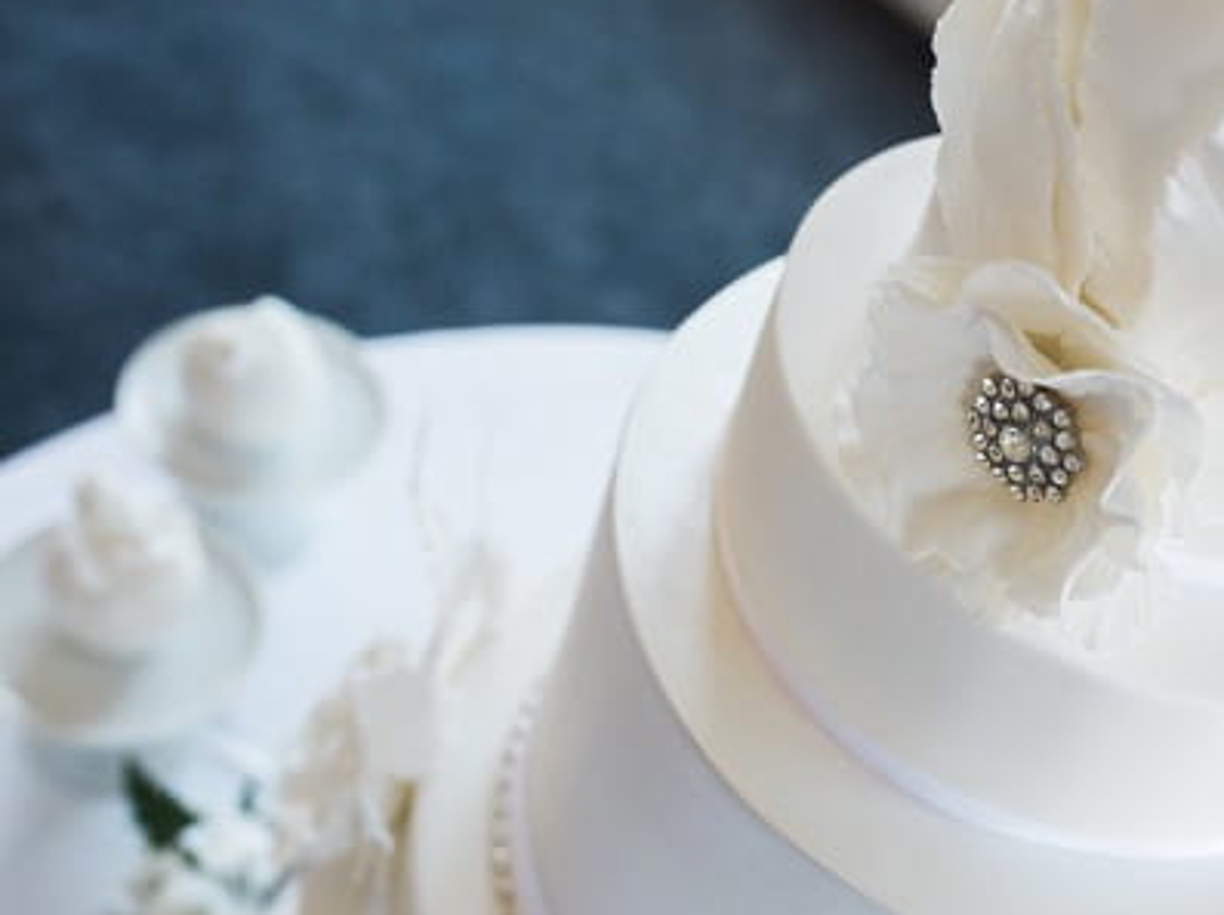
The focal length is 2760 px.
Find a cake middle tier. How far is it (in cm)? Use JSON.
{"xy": [1031, 682], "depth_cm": 68.7}
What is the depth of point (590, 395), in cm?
118.9
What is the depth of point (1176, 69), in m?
0.624
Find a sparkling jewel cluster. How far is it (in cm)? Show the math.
Pixel: (1025, 435)
Endpoints: (981, 377), (1068, 491)
Span in the image = sqrt((1068 - 981)**2 + (491 - 377)**2) = 143 px
Real span ~ 3.3 cm
Distance from the camera = focal length * real span / span in the image = 2760 * 3.3 / 143 = 63.7 cm
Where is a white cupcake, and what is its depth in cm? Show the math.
Pixel: (124, 568)
Endpoints: (112, 657), (134, 485)
Span in the image = sqrt((134 - 112)**2 + (657 - 485)**2) = 173 px
Real span ~ 6.5 cm
Distance from the camera = focal length * real span / span in the image = 2760 * 6.5 / 173 = 103.7 cm
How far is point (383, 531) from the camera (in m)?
1.139
